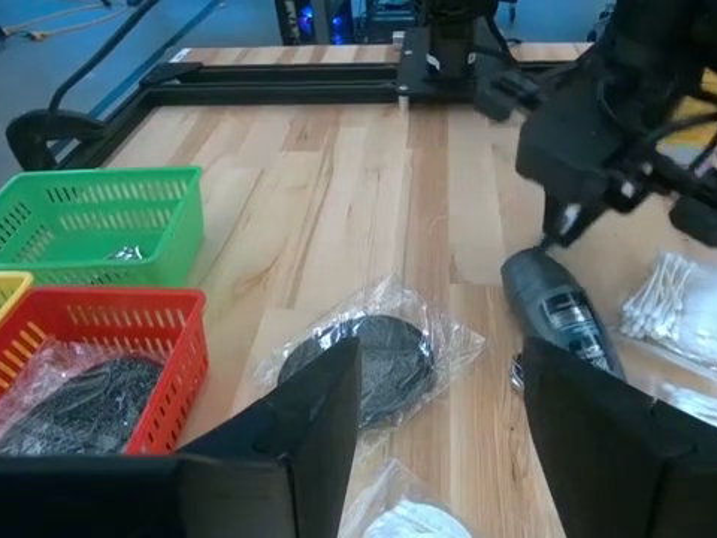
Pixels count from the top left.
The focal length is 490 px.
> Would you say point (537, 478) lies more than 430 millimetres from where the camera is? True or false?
False.
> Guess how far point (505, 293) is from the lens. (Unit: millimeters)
316 millimetres.
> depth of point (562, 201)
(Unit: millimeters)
249 millimetres.
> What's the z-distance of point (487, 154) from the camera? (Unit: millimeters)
477 millimetres.
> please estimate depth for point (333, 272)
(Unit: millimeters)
376 millimetres.
